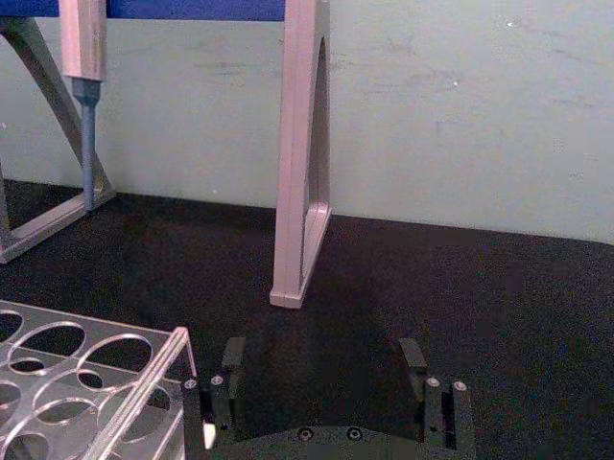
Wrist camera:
How far back from the lens is the surface at [117, 211] in inches?
=> about 17.7 inches
What is the distance between the camera and the surface at [269, 423] in inches?
=> about 8.6 inches
If you stretched a string from the surface at [147, 219] straight to the surface at [576, 302], how long would it be in inches?
=> about 17.0 inches
Report the point-to-point distance between the surface at [269, 423] and the surface at [117, 211]. Answer in inches.
=> about 13.2 inches
Need the farther of the surface at [562, 140] and the surface at [147, 219] from the camera.
=> the surface at [147, 219]
Which would the camera see as farther away: the surface at [576, 302] or the surface at [299, 104]?
=> the surface at [576, 302]
